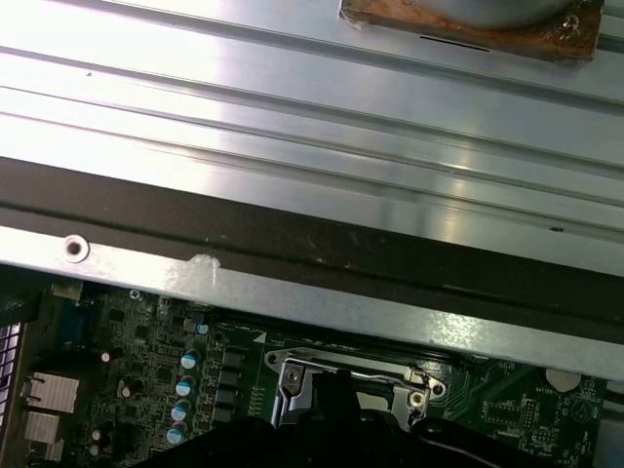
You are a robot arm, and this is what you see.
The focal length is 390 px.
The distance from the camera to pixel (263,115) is 24 cm.
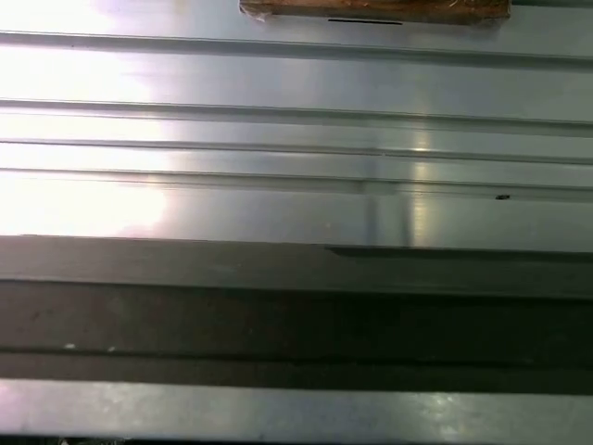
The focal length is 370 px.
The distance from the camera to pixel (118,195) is 22 cm.
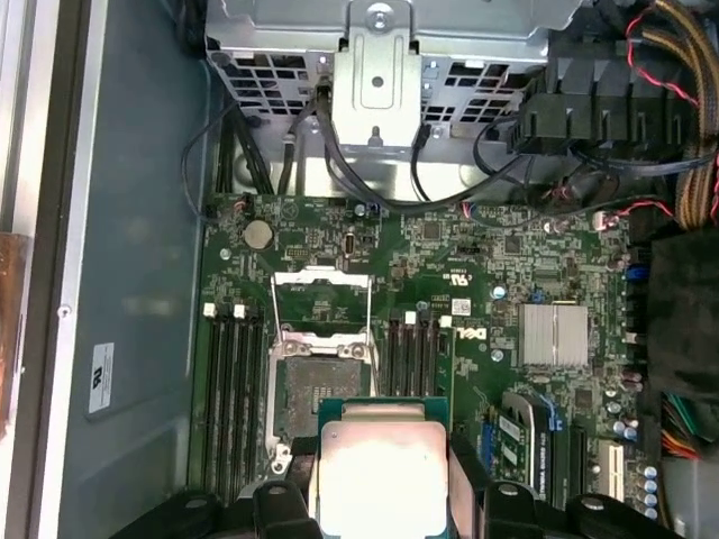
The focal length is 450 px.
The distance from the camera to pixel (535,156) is 31 cm.
